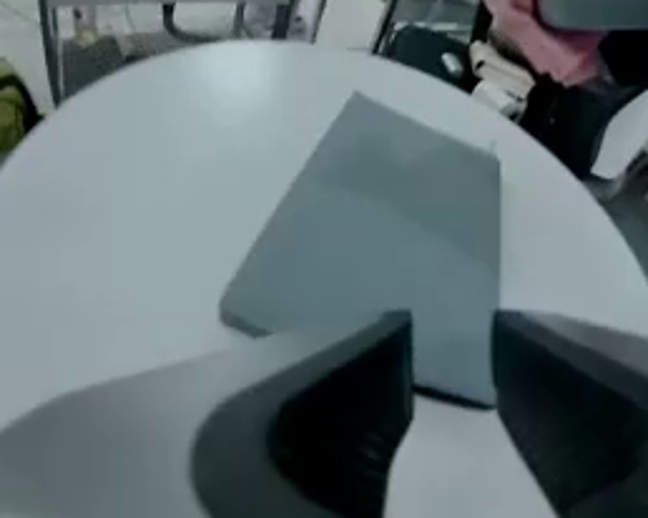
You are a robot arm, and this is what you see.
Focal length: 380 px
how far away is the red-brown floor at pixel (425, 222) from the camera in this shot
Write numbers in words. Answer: no red-brown floor visible
Kindly provide the distance between the spot at (621, 139) and the spot at (380, 114). Write numbers in words. Answer: one thousand two hundred twenty millimetres
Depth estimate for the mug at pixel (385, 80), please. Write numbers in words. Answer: not in the image
Locate the grey-teal notebook with one point. Answer: (375, 225)
